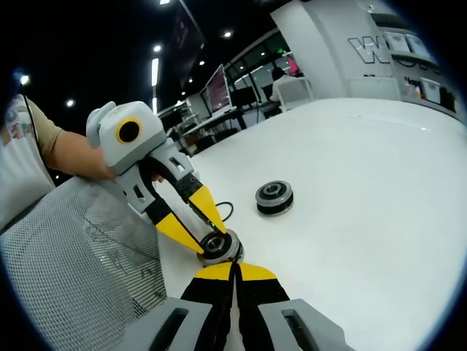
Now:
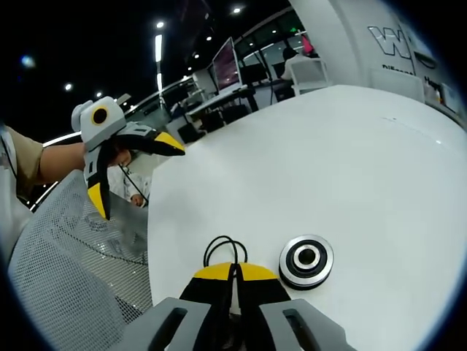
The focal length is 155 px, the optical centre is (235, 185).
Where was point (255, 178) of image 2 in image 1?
[241, 169]
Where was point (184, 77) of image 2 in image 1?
[178, 102]
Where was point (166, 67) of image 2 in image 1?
[162, 92]
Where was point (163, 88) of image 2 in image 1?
[158, 113]
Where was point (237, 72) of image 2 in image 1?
[228, 96]
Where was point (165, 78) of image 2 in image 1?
[160, 103]
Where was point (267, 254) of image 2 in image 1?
[250, 204]
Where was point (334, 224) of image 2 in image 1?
[297, 182]
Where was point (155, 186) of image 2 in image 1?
[160, 189]
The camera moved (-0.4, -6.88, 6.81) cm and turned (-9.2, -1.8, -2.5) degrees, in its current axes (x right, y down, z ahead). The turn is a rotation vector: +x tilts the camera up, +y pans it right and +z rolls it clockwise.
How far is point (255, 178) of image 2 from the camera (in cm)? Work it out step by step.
In image 1: (241, 169)
Lens distortion: small
Corrected for the turn = (241, 169) rotated by (9.2, 1.8, 2.5) degrees = (247, 144)
Parallax in y = 144 - 178 = -34 px
Pixels from centre = 144 - 185 = -41 px
Depth = (focal length × move down - pixels from centre × move ahead) / parallax = (155 × (-6.88) - (-41) × 6.81) / (-34) = (-1066.4 - (-279.21)) / (-34) = -787.19 / (-34) = 23.2 cm
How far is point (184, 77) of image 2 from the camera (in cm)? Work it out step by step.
In image 1: (178, 102)
Lens distortion: too large to triangulate
Depth by eye ≈ 376.7 cm
